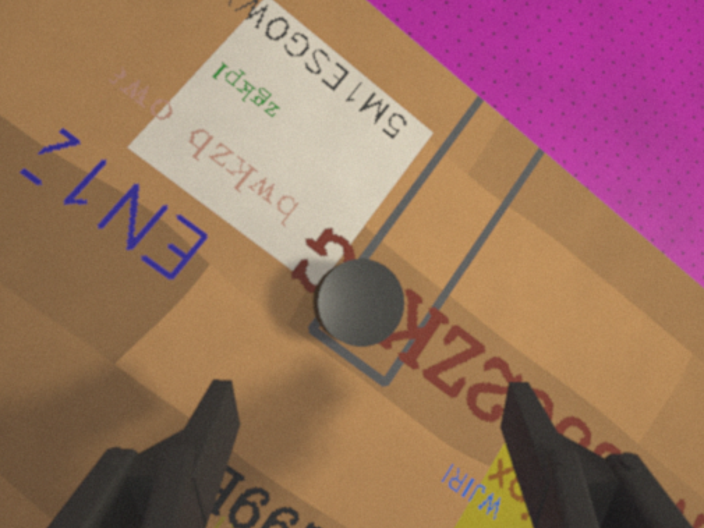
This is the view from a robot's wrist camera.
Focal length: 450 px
Straight-line distance, the cylinder seen at (358,303) to pixel (257,222)? No need to be exact. Write numbers in words. Answer: five centimetres
whether the cylinder seen at (358,303) is farther from the viewer than pixel (496,179)
Yes or no? Answer: no
depth from camera for pixel (318,408)
No need to be exact. Write numbers in words. Answer: eighteen centimetres
How much depth separates pixel (207,265) from pixel (575,362)? No need to be exact. Write numbers in words. Answer: three centimetres
